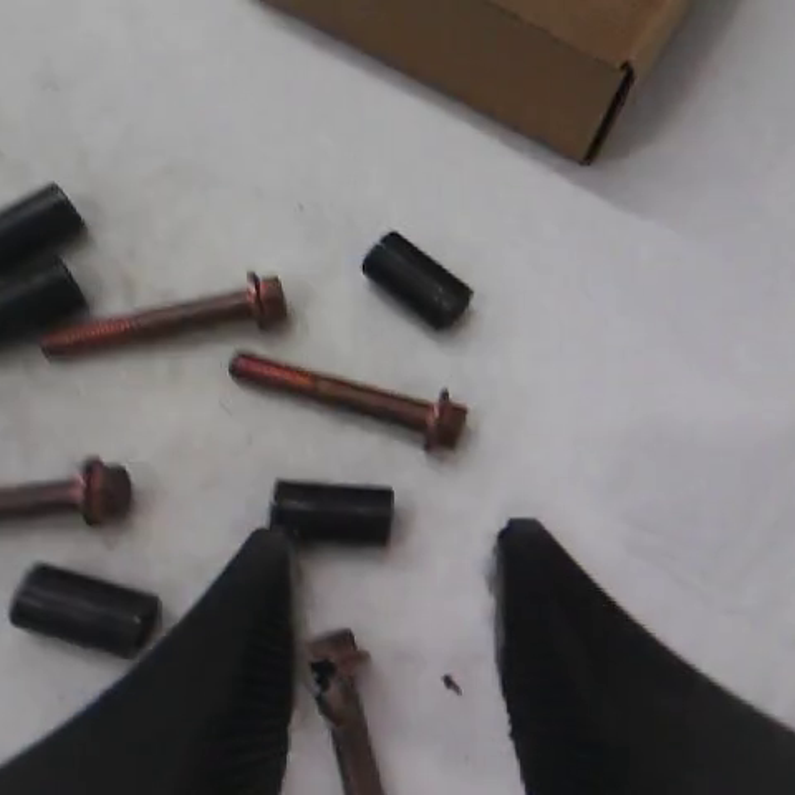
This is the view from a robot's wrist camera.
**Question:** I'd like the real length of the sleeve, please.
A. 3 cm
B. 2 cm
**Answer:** A

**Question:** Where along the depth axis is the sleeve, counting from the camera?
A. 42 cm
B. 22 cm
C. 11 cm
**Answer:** B

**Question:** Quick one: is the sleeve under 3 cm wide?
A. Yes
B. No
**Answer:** A

